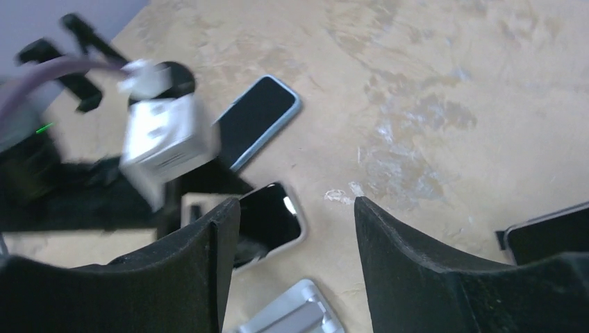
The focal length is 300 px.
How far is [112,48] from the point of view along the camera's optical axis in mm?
373

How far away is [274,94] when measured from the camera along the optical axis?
1.245ft

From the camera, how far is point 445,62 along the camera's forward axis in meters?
0.34

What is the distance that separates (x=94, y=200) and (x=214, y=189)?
11.7 cm

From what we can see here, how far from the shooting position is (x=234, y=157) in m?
0.36

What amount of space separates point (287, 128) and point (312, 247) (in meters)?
0.15

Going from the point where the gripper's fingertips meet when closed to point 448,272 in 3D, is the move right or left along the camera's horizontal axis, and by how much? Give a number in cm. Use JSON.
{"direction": "right", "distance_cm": 3.0}

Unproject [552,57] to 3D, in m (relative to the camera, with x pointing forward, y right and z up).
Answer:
(0.302, 0.255, 0.116)

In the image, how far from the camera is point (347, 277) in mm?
289

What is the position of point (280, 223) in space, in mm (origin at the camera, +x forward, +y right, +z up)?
(318, -20, -55)

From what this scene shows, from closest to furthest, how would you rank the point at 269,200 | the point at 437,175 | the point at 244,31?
1. the point at 437,175
2. the point at 269,200
3. the point at 244,31

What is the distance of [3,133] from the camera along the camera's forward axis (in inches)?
5.78

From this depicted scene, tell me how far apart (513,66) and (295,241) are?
0.950 ft

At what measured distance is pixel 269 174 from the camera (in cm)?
35.5

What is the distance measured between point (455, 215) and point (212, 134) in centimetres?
22.7

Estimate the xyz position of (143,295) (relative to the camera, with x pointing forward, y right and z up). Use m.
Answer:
(0.058, -0.030, -0.024)

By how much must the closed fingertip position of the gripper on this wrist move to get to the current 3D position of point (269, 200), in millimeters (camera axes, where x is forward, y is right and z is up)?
(183, -32, -16)

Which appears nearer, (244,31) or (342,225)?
(342,225)

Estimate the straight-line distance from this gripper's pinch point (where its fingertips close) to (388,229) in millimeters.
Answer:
60

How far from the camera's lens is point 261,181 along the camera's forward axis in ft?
1.16

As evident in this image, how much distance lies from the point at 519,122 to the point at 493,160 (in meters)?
0.05

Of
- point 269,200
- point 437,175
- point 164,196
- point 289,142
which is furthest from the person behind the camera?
point 289,142

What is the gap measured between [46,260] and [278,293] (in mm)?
354

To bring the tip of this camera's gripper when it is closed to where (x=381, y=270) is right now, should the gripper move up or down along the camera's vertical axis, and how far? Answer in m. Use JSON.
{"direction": "down", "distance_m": 0.018}

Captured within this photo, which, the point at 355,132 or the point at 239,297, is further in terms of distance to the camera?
the point at 355,132

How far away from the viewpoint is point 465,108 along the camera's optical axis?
0.31 m
